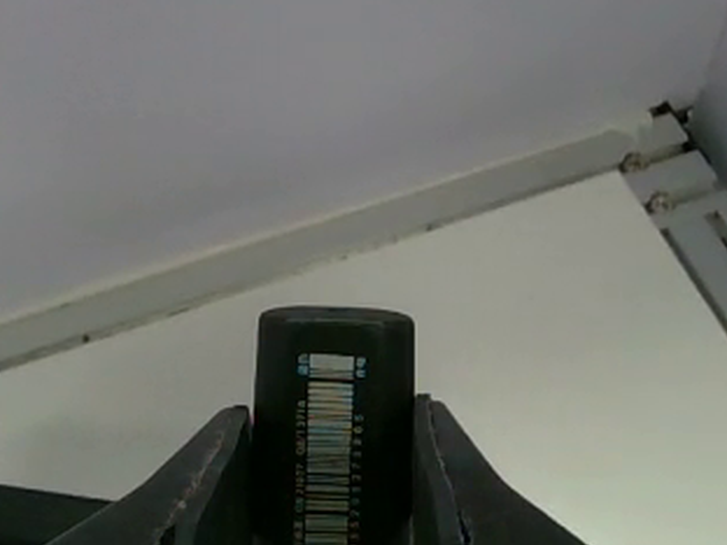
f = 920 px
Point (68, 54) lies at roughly 37 cm from the camera.
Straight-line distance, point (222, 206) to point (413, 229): 10 cm.
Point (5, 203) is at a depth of 42 cm.
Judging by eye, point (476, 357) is 43 cm from the camera.
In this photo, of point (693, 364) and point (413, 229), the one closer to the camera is point (693, 364).
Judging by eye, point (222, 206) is 47 cm from the camera.
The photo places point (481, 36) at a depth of 44 cm.
